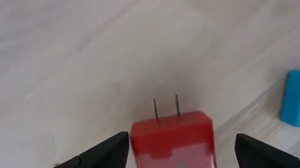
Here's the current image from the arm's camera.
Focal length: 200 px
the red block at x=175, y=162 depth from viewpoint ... 4 inches
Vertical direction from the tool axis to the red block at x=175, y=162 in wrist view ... down
